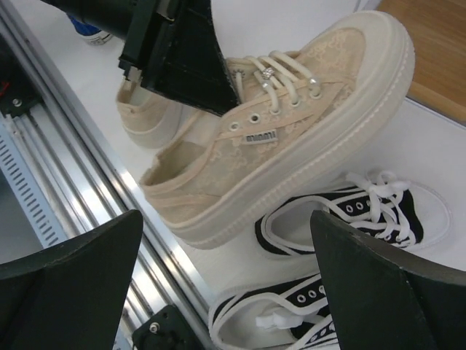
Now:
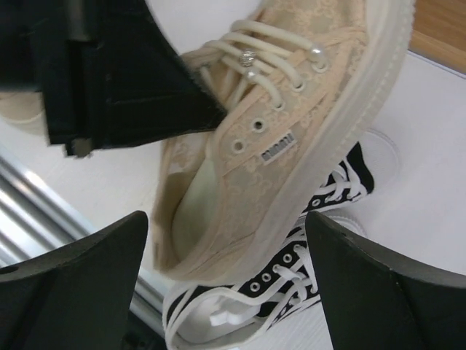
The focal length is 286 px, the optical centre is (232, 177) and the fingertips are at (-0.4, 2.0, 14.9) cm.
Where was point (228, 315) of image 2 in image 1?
[274, 317]
